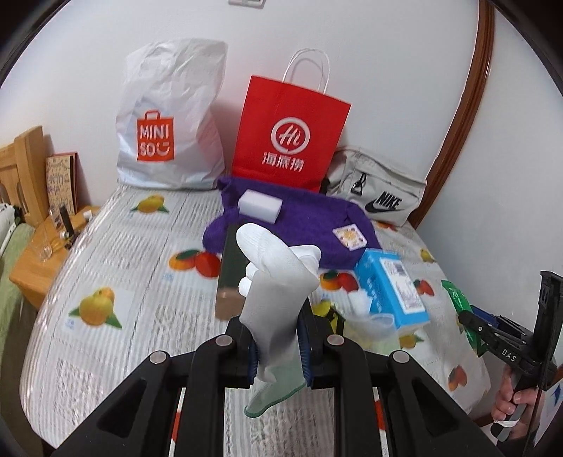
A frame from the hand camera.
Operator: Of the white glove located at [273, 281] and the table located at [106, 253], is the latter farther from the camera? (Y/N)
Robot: Y
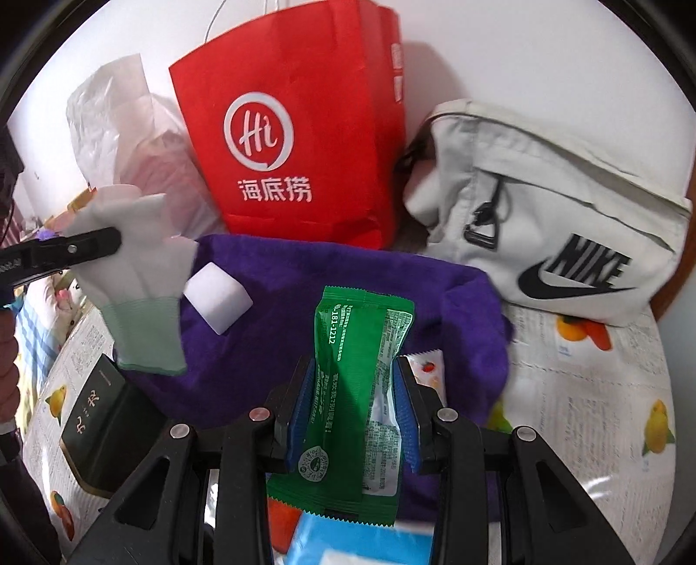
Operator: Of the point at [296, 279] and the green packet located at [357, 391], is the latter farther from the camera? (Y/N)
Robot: N
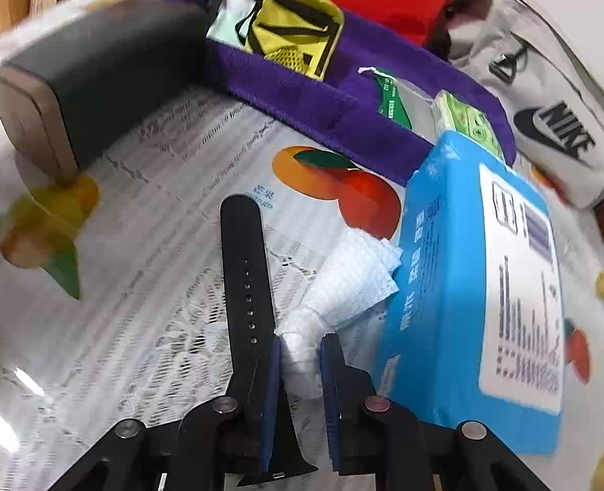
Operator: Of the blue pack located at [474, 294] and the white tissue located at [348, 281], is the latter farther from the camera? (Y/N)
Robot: Y
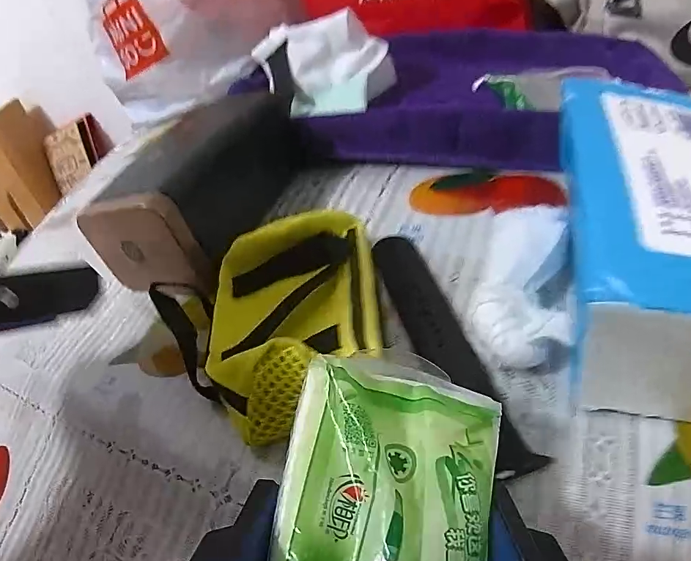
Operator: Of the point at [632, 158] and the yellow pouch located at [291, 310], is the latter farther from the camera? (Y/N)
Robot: Y
